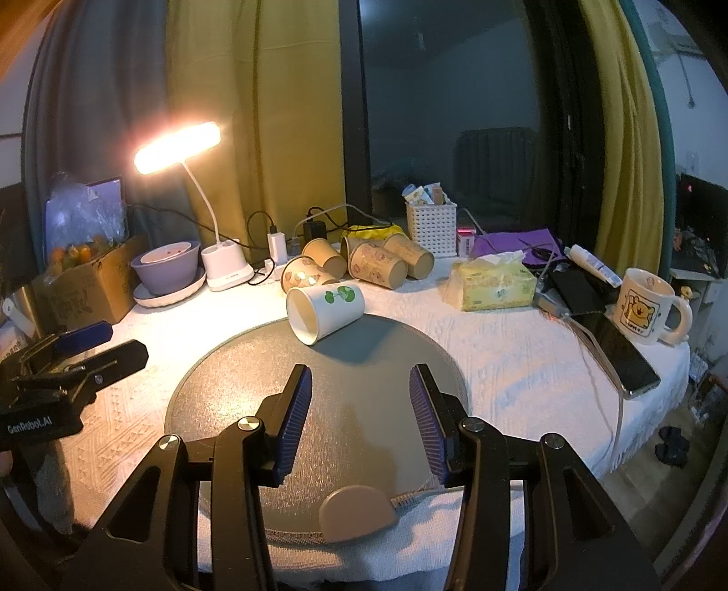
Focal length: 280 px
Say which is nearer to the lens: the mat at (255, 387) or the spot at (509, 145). The mat at (255, 387) is closer to the camera.
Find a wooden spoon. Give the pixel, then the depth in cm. I don't see any wooden spoon in this image.
